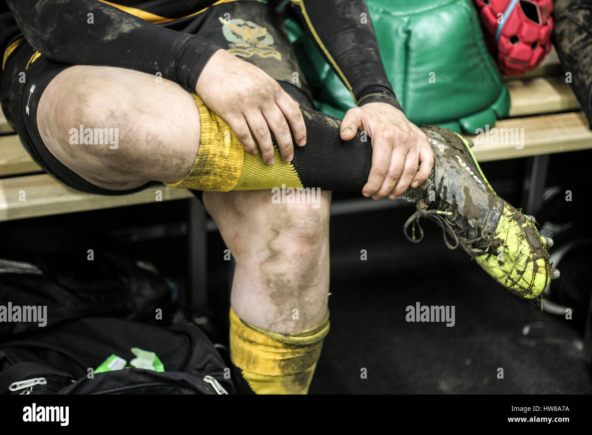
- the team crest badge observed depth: 117.3 cm
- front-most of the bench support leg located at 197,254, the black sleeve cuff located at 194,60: The black sleeve cuff
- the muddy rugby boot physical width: 10.0 cm
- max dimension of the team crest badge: 10.5 cm
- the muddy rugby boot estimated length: 28.1 cm
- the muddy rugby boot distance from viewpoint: 111.7 cm
